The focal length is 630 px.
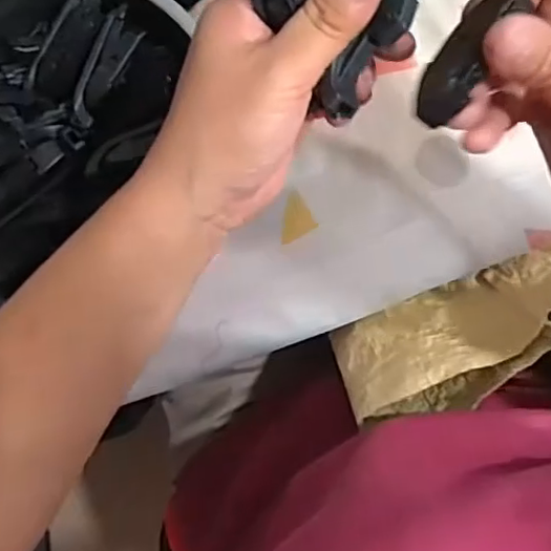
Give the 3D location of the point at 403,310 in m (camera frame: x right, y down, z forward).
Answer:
(0.079, 0.018, 0.393)

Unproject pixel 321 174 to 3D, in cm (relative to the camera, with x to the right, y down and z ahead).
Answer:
(2.8, -6.2, 37.2)

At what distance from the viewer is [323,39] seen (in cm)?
20.9

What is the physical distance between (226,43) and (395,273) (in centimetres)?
19.2

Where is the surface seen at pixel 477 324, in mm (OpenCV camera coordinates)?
(114, 25, 363)

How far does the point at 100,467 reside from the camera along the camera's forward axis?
3.501 feet

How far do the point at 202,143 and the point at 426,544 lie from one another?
16.1 centimetres

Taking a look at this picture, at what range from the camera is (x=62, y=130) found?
333 mm

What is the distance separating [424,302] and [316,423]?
9.8 cm

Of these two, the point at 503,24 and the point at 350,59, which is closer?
the point at 503,24

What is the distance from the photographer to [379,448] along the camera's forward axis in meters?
0.302

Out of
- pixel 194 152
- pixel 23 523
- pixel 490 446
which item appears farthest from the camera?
pixel 490 446

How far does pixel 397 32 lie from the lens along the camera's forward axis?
21.2cm

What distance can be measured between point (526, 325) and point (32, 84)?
30.2 cm

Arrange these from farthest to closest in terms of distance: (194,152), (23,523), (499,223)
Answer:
1. (499,223)
2. (23,523)
3. (194,152)

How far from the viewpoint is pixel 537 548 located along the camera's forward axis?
0.799ft

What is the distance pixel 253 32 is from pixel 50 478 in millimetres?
202

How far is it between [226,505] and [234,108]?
0.279 metres

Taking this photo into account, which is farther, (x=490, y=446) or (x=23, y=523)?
(x=490, y=446)

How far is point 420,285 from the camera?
0.369 m

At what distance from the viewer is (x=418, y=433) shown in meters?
0.314

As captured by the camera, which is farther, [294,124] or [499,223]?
[499,223]

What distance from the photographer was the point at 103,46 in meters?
0.331
